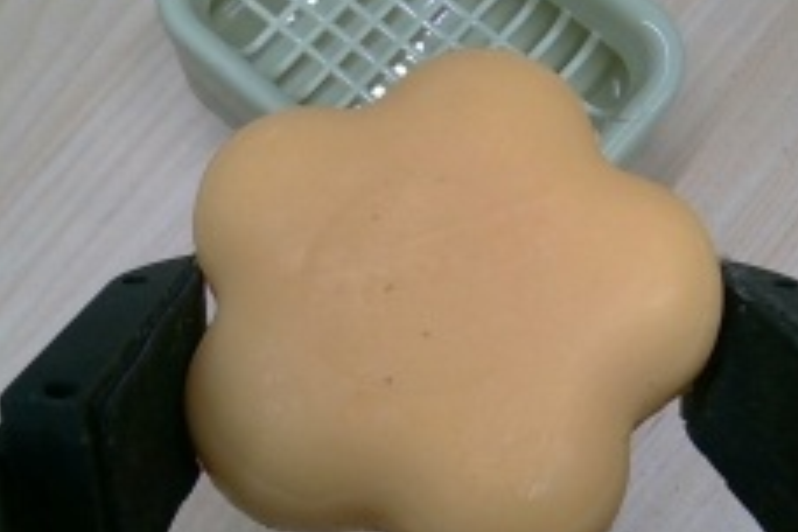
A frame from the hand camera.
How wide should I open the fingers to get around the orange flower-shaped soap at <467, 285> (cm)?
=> 5.7 centimetres.
